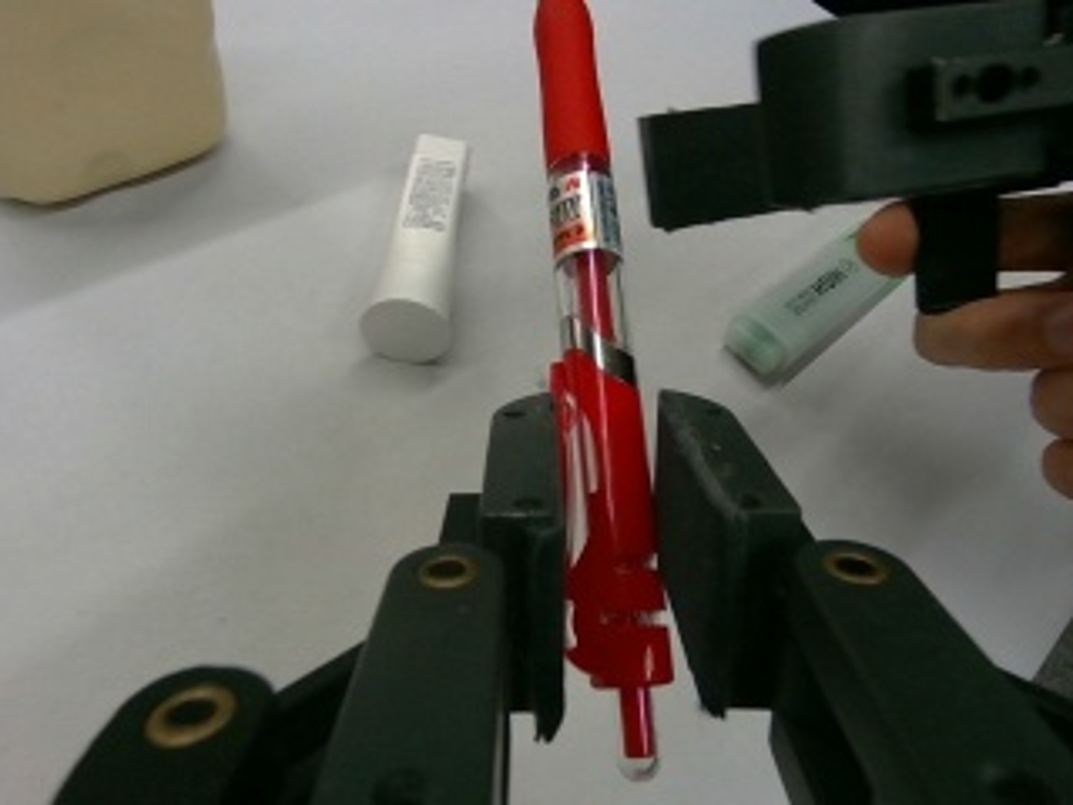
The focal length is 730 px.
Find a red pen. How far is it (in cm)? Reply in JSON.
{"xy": [618, 652], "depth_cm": 8.6}
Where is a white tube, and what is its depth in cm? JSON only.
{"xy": [407, 323], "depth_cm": 21.4}
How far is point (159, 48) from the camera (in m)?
0.21
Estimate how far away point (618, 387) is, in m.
0.10
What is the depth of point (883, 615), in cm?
6.2
